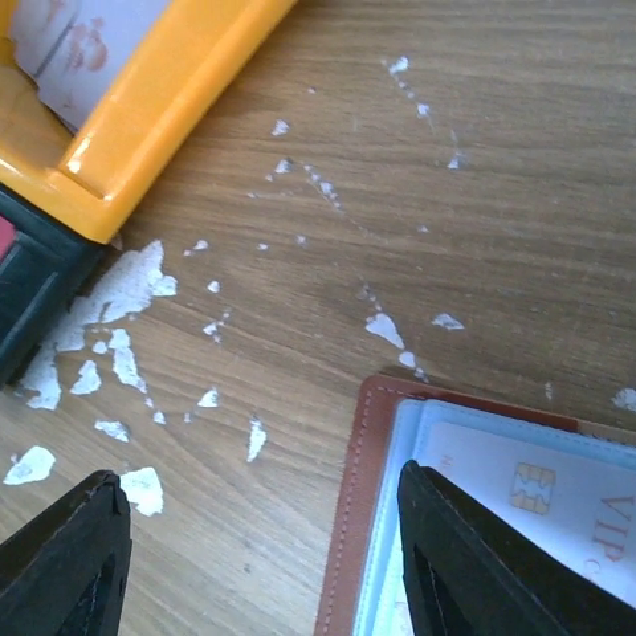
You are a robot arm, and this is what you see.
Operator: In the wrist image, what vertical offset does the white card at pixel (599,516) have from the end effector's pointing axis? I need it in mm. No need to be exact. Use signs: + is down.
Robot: +23
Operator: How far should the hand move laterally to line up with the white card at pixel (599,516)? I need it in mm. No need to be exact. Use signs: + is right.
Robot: +79
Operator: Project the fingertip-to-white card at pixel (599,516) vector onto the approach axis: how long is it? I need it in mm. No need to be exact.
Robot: 16
